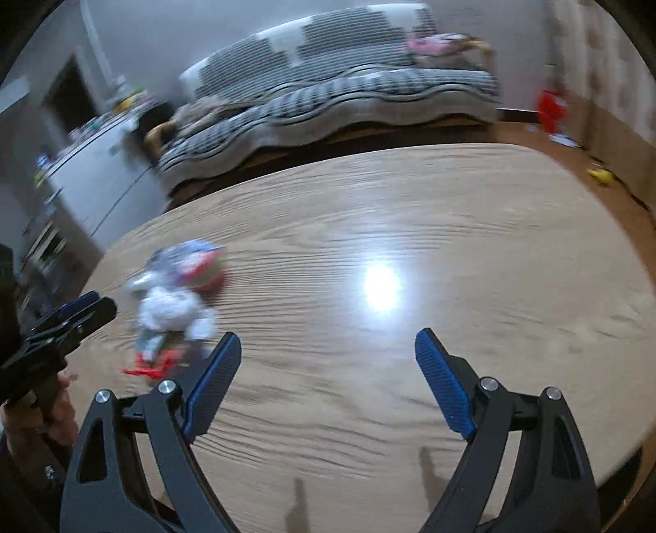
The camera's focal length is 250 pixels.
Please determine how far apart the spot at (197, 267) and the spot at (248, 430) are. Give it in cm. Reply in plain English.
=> It's about 18.7 cm.
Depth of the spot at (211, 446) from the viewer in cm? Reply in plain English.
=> Around 16.9 cm.
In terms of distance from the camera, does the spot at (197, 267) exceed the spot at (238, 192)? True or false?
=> False.
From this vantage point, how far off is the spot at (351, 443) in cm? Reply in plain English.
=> Looks like 15.3 cm.
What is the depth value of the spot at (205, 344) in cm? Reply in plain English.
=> Looks like 24.6 cm.
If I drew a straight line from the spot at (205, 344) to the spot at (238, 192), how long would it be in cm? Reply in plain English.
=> Estimated: 31.6 cm.
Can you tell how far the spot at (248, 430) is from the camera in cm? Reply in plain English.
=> It's about 17.6 cm away.
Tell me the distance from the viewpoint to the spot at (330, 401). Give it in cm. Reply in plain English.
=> Looks like 17.9 cm.
